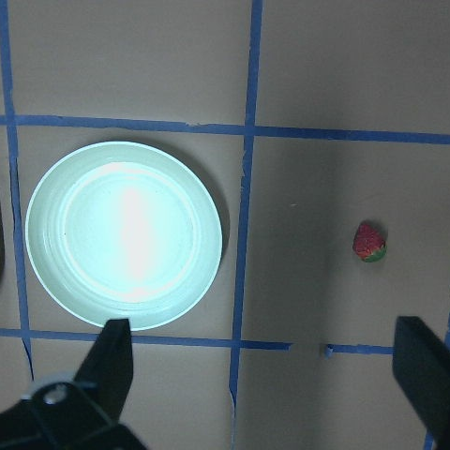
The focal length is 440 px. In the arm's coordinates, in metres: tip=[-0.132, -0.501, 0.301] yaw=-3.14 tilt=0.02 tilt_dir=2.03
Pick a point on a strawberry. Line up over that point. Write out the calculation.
Strawberry: pixel (369, 243)
Where the gripper would land: (246, 196)
Gap right in the picture ≈ 0.123 m
Gap up in the picture ≈ -0.046 m
Picture right, in the arm's axes = (cos(yaw), sin(yaw)) = (cos(-3.14), sin(-3.14)) = (-1.000, -0.002)
Picture up, in the arm's axes = (-sin(yaw), cos(yaw)) = (0.002, -1.000)
Move = gap right × picture right + gap up × picture up = 0.123 × (-1.000, -0.002) + (-0.046) × (0.002, -1.000) = (-0.123, 0.046) m
Goal = tip + move = (-0.132, -0.501) + (-0.123, 0.046) = (-0.255, -0.455) m
Distance to move = √((-0.123)² + 0.046²) = 0.131 m
Lined up before moving (within 0.02 m)? 0.131 ≥ 0.02, so no
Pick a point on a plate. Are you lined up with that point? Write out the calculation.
Plate: pixel (124, 239)
Where the gripper would land: (246, 196)
Gap right in the picture ≈ -0.128 m
Gap up in the picture ≈ -0.044 m
Picture right, in the arm's axes = (cos(yaw), sin(yaw)) = (cos(-3.14), sin(-3.14)) = (-1.000, -0.002)
Picture up, in the arm's axes = (-sin(yaw), cos(yaw)) = (0.002, -1.000)
Move = gap right × picture right + gap up × picture up = -0.128 × (-1.000, -0.002) + (-0.044) × (0.002, -1.000) = (0.128, 0.044) m
Goal = tip + move = (-0.132, -0.501) + (0.128, 0.044) = (-0.004, -0.457) m
Distance to move = √(0.128² + 0.044²) = 0.135 m
Lined up (within 0.02 m)? 0.135 ≥ 0.02, so no
